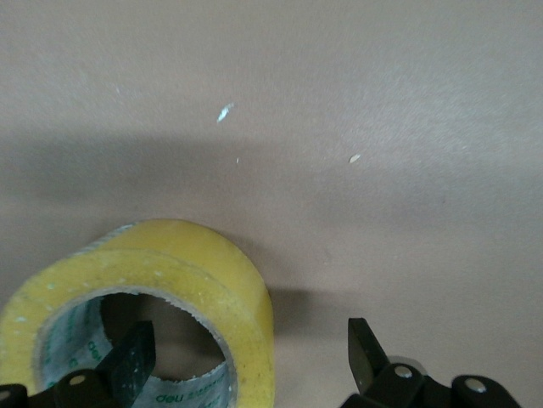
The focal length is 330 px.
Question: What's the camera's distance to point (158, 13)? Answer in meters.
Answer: 0.14 m

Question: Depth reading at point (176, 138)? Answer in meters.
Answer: 0.15 m

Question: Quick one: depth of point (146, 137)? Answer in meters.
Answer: 0.15 m

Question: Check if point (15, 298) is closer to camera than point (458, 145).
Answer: yep

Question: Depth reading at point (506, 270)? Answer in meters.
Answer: 0.17 m

